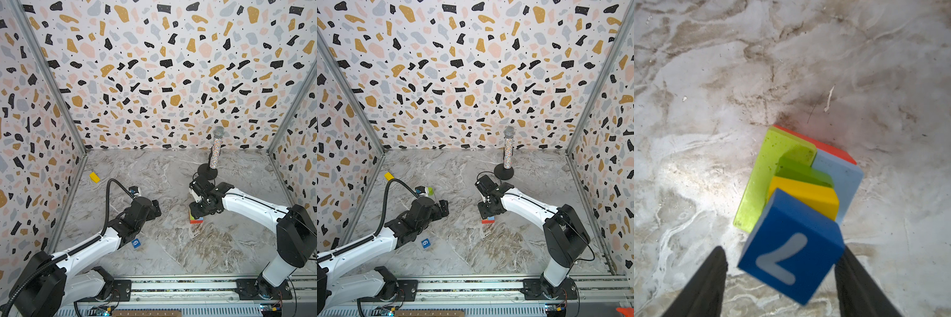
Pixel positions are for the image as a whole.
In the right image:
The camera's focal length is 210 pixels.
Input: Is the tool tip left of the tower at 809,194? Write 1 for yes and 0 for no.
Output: 1
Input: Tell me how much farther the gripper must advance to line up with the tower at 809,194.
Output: 7mm
